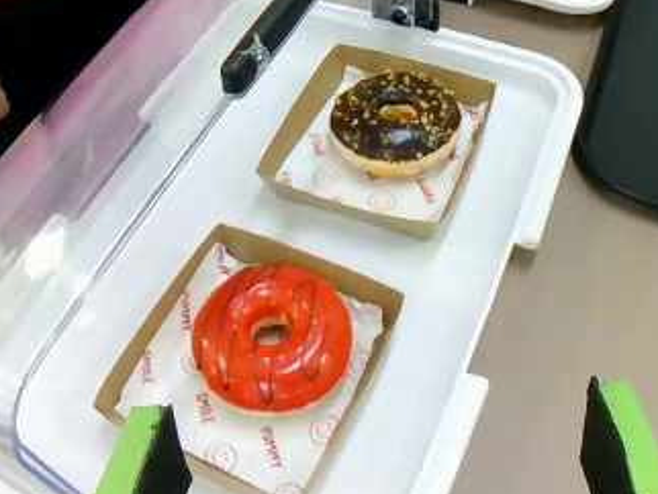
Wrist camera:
Q1. I'd like the distance from the camera to the red donut at [270, 337].
A1. Around 16.9 inches.

Q2. Distance of pixel [430, 433] from the lens?
A2. I'd say 16.3 inches.

Q3. Find the depth of pixel [620, 364].
A3. About 17.3 inches from the camera.

Q4. With pixel [11, 239] as zero, what's the depth of pixel [342, 299]?
A4. 6.0 inches farther.

Q5. How far back from the lens is pixel [23, 484]?
A5. 15.3 inches.

Q6. How far does the camera sit from pixel [289, 133]?
A6. Approximately 20.7 inches.

